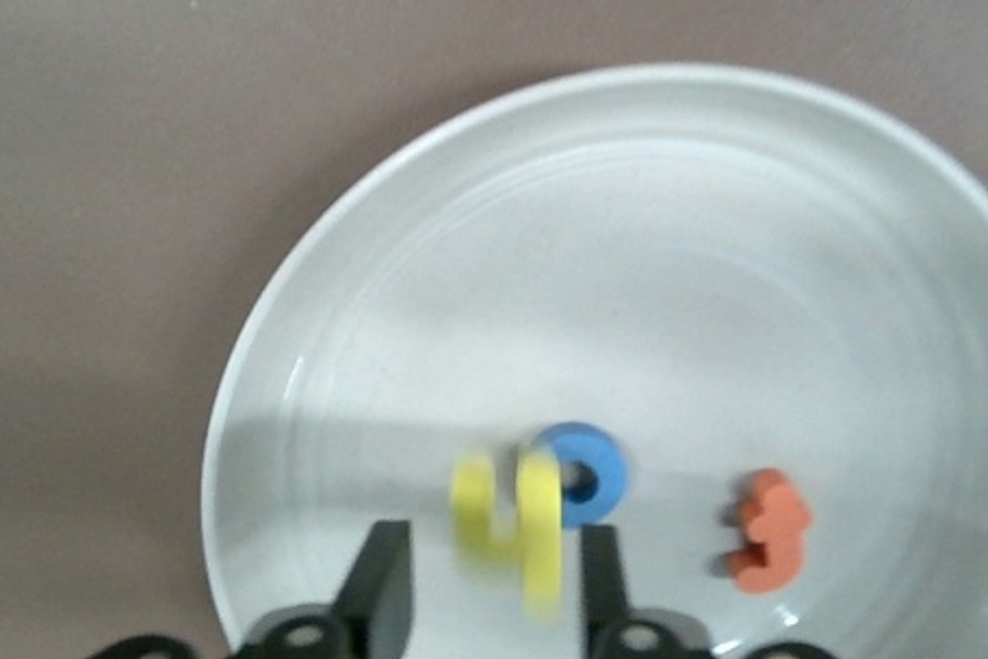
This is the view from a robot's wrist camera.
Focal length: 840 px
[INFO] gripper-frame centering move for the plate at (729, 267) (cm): 5.2 to the right, then 5.6 up
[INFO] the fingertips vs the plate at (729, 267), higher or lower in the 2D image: lower
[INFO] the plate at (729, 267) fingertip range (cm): 8.6
